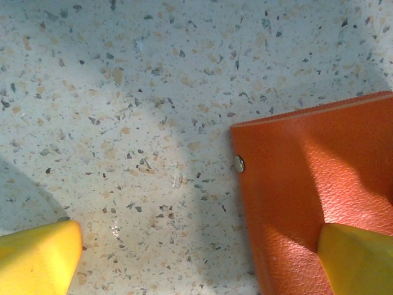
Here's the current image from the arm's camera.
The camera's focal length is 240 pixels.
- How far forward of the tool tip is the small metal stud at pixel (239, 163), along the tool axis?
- 0.8 centimeters
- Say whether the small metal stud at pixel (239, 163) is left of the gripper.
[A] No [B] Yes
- A
